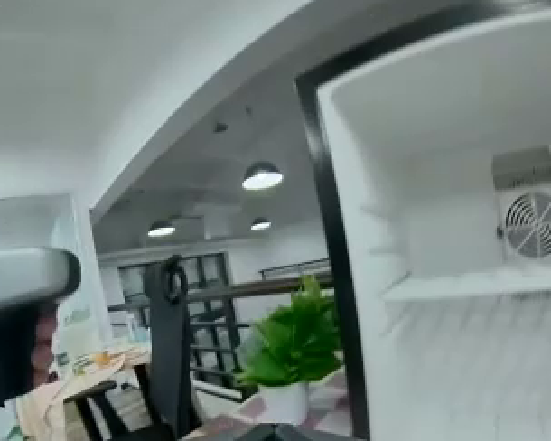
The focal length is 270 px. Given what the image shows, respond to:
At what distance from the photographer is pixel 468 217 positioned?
34.2 cm

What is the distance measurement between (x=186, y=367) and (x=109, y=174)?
2497 millimetres

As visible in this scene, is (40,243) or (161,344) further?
(40,243)

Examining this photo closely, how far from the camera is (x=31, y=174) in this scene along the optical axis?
98.00 inches

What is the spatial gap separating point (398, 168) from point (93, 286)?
329.2 centimetres

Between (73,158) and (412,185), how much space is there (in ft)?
11.958

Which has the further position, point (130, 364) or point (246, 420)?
point (130, 364)

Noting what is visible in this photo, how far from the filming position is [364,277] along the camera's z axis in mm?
232

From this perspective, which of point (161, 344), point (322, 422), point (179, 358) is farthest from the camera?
point (161, 344)

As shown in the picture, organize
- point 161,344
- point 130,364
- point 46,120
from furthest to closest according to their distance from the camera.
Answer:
point 46,120 → point 130,364 → point 161,344

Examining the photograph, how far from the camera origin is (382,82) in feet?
0.772

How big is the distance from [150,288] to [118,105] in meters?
2.221

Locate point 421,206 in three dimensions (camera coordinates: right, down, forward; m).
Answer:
(0.213, -0.027, 0.383)

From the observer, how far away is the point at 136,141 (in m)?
2.181

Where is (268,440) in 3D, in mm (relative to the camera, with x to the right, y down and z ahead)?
(-3, 77, 77)

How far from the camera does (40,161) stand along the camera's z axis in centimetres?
258.2

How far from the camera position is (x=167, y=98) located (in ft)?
6.127

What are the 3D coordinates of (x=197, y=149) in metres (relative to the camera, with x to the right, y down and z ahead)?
(-1.125, -1.071, 4.052)

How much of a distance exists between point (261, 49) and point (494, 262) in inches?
58.54

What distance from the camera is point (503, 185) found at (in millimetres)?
316

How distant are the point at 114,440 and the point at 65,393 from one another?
298 mm

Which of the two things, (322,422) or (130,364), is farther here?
(130,364)

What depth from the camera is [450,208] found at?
0.358 metres
